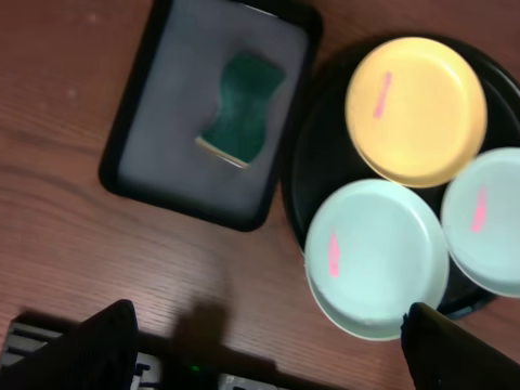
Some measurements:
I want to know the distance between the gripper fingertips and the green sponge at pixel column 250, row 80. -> 34.5 centimetres.
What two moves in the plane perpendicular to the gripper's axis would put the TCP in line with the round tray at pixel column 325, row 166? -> 6.7 centimetres to the right, 8.8 centimetres down.
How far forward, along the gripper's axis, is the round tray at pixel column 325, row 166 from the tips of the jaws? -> 33.8 centimetres.
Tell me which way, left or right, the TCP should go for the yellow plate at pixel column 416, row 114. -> Right.
